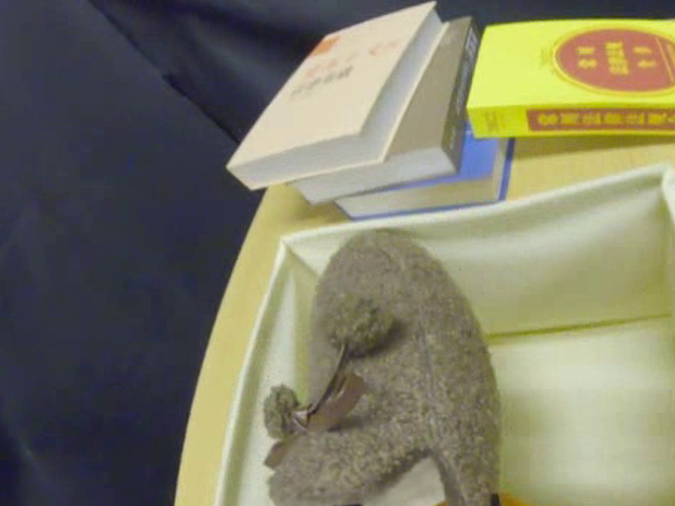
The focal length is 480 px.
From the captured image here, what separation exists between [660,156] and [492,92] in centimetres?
15.7

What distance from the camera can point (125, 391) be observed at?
798 millimetres

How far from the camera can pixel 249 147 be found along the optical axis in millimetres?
453

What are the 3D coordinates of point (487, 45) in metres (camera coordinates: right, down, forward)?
(0.133, -0.246, 0.426)

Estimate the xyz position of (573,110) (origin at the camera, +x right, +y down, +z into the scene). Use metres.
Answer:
(0.179, -0.137, 0.334)

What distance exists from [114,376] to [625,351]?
0.835 metres

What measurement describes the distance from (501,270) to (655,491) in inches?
6.21

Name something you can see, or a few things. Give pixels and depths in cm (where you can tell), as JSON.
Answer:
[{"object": "brown fuzzy shoe", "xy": [394, 372]}, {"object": "yellow book", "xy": [623, 79], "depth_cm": 32.5}]

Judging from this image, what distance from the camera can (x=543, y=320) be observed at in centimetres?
24.4

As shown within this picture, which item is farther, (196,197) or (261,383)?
(196,197)

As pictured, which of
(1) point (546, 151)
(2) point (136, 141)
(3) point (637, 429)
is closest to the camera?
(3) point (637, 429)

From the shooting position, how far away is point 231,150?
0.991 metres

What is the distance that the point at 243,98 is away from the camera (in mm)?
884

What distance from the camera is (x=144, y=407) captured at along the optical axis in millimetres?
816

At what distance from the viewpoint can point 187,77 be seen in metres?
0.867

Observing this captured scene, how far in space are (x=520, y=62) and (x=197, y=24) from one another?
2.122ft

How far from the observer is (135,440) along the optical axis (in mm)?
784

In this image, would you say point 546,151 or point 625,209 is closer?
point 625,209
